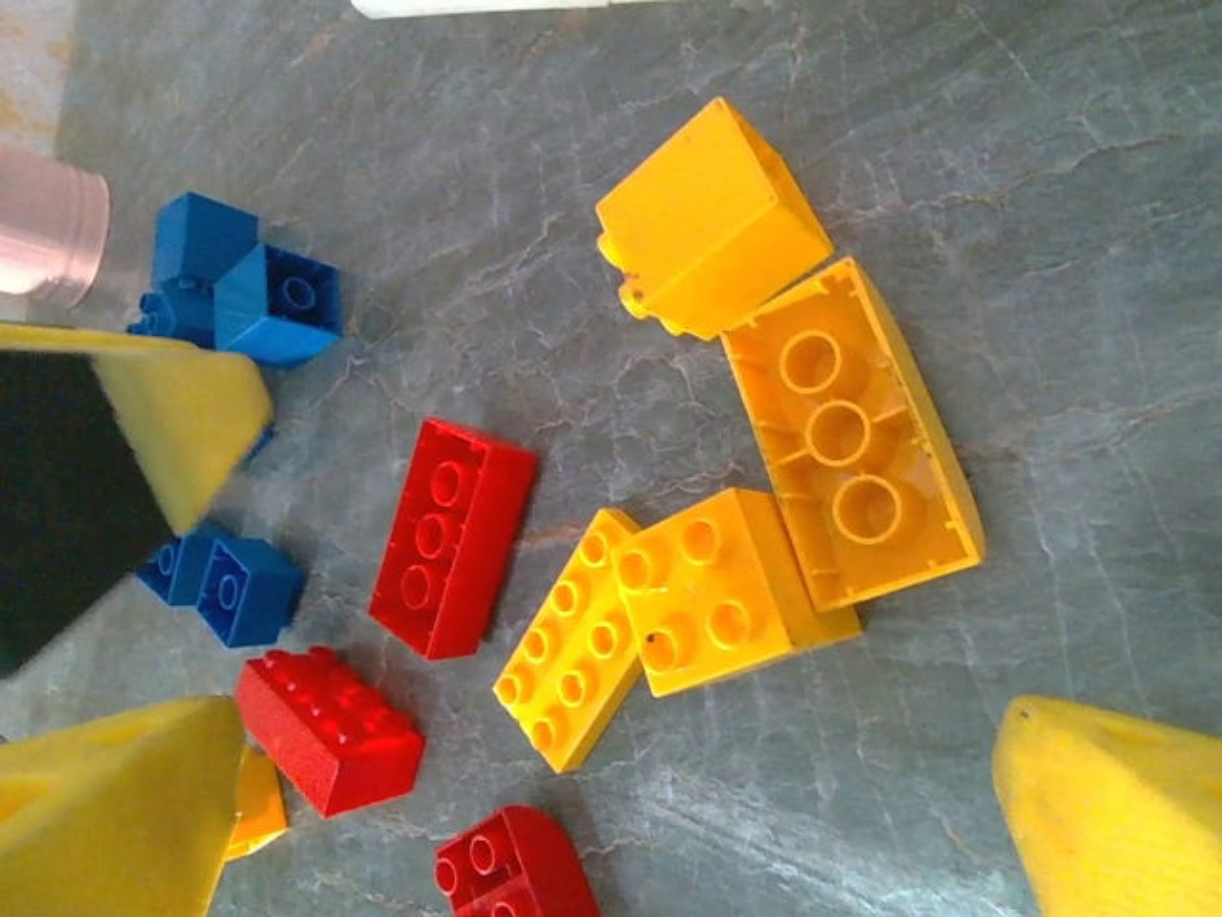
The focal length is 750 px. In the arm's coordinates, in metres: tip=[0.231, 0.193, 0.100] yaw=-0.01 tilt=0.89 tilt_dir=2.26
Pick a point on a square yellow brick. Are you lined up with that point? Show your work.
Square yellow brick: at (711, 581)
Where the gripper would land if lowered vertically: (868, 673)
Gap right in the picture ≈ -0.015 m
Gap up in the picture ≈ 0.019 m
Picture right, in the arm's axes = (cos(yaw), sin(yaw)) = (cos(-0.01), sin(-0.01)) = (1.000, -0.010)
Picture up, in the arm's axes = (-sin(yaw), cos(yaw)) = (0.010, 1.000)
Move = gap right × picture right + gap up × picture up = -0.015 × (1.000, -0.010) + 0.019 × (0.010, 1.000) = (-0.015, 0.019) m
Goal = tip + move = (0.231, 0.193) + (-0.015, 0.019) = (0.216, 0.212) m
Distance to move = √((-0.015)² + 0.019²) = 0.024 m
Lined up (within 0.02 m)? 0.024 ≥ 0.02, so no
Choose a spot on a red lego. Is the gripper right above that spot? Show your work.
Red lego: at (329, 730)
Where the gripper would land if lowered vertically: (868, 673)
Gap right in the picture ≈ -0.156 m
Gap up in the picture ≈ -0.025 m
Picture right, in the arm's axes = (cos(yaw), sin(yaw)) = (cos(-0.01), sin(-0.01)) = (1.000, -0.010)
Picture up, in the arm's axes = (-sin(yaw), cos(yaw)) = (0.010, 1.000)
Move = gap right × picture right + gap up × picture up = -0.156 × (1.000, -0.010) + (-0.025) × (0.010, 1.000) = (-0.156, -0.023) m
Goal = tip + move = (0.231, 0.193) + (-0.156, -0.023) = (0.075, 0.170) m
Distance to move = √((-0.156)² + (-0.023)²) = 0.158 m
Lined up (within 0.02 m)? 0.158 ≥ 0.02, so no
